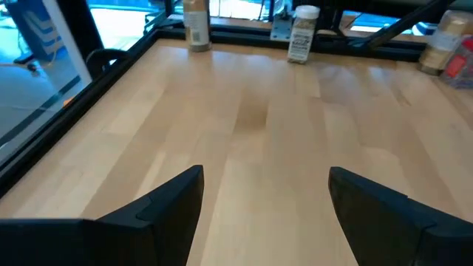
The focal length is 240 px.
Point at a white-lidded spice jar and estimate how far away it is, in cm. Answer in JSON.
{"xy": [307, 12], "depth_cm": 45.7}
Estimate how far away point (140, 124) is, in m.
0.366
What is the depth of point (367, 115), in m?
0.400
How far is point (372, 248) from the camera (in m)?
0.076
